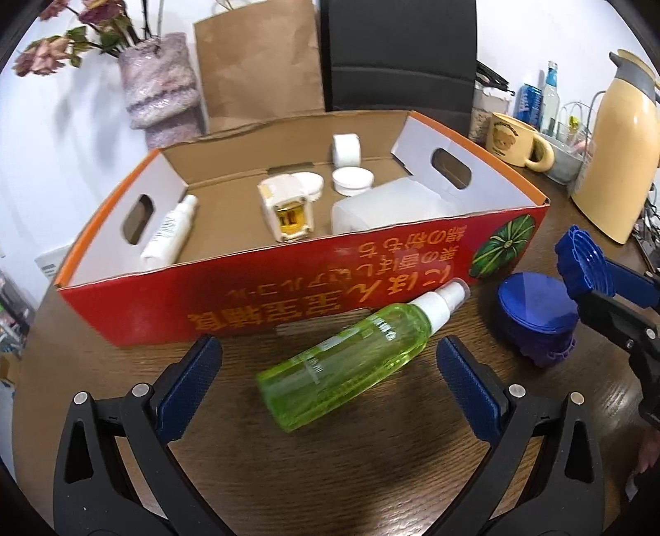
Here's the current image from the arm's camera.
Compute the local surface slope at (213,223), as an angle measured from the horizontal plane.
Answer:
Approx. 1 degree
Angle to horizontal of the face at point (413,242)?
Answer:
Approx. 87 degrees
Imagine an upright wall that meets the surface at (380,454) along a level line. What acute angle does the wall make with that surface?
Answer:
Approx. 90 degrees
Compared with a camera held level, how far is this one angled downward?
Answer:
Approx. 47 degrees
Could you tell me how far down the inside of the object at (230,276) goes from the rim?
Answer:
Approx. 6.7 cm
